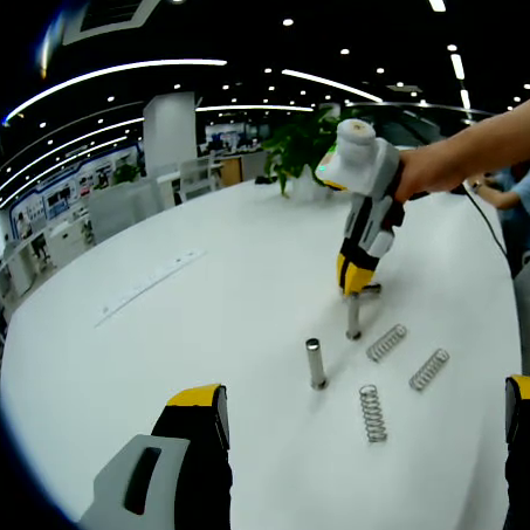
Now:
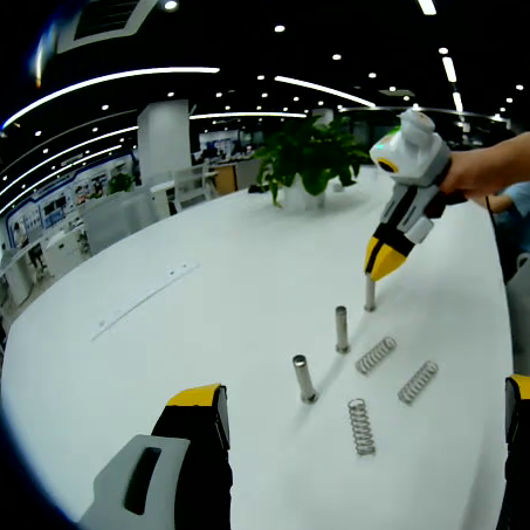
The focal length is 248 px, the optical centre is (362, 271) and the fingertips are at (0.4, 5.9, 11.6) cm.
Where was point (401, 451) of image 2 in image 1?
[412, 439]
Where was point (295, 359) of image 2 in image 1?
[308, 343]
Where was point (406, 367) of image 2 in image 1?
[417, 355]
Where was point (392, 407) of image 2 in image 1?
[403, 394]
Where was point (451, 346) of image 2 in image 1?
[461, 336]
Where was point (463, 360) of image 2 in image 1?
[473, 350]
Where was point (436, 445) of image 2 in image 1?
[447, 433]
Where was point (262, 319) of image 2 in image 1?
[270, 306]
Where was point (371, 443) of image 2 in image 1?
[383, 430]
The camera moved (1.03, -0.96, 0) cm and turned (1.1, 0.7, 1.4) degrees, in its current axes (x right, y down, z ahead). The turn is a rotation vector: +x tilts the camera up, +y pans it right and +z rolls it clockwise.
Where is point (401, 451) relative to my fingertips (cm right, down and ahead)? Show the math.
In image 1: (412, 439)
Lens distortion: too large to triangulate
Estimated depth ≈ 16.8 cm
Right of the camera ≈ 3.4 cm
Down from the camera ≈ 15.2 cm
From the fingertips = (right, down, depth) - fingertips = (3.4, 15.2, 16.8) - (0.4, 5.9, 11.6) = (3.0, 9.3, 5.2) cm
Between the fingers? no
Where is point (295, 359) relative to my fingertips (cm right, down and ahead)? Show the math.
In image 1: (308, 343)
Lens distortion: too large to triangulate
Estimated depth ≈ 18.7 cm
Right of the camera ≈ -5.4 cm
Down from the camera ≈ 7.1 cm
From the fingertips = (right, down, depth) - fingertips = (-5.4, 7.1, 18.7) - (0.4, 5.9, 11.6) = (-5.8, 1.2, 7.1) cm
Between the fingers? no
